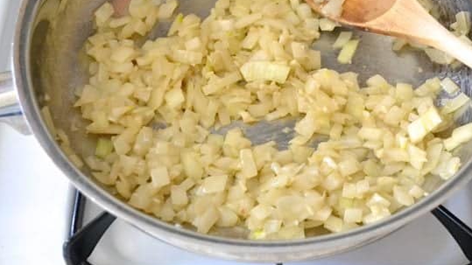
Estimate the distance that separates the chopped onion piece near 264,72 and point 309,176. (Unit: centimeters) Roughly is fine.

roughly 7 cm

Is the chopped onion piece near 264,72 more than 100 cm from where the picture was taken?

no

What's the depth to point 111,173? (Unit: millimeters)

roughly 524 mm

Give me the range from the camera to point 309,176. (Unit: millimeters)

roughly 519 mm

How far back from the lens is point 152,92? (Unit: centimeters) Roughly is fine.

roughly 55 cm

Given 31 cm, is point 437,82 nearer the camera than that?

no

